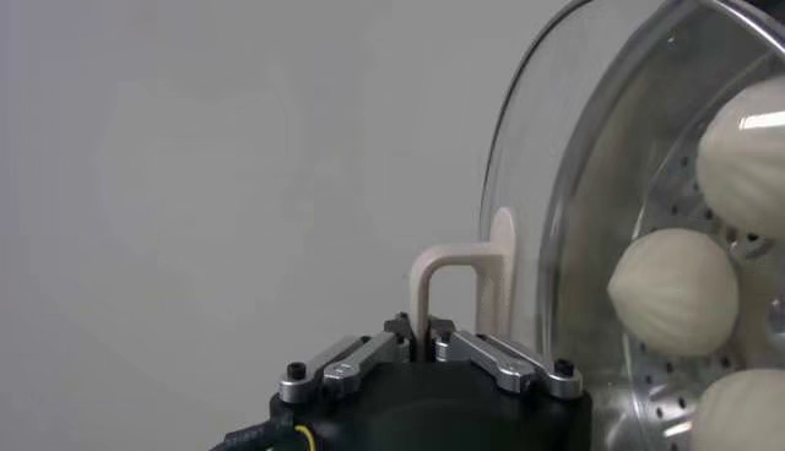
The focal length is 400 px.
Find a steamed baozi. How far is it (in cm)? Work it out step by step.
Position in the image: (675, 293)
Opposite edges: (650, 346), (706, 234)
Span in the image = √((706 − 650)² + (346 − 234)²) = 125 px
Physical span ≈ 7.5 cm
Distance from the camera = focal length × physical span / span in the image = 400 × 7.5 / 125 = 24.0 cm
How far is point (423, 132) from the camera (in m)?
0.516
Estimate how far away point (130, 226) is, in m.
0.525
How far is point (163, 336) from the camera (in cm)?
53.7
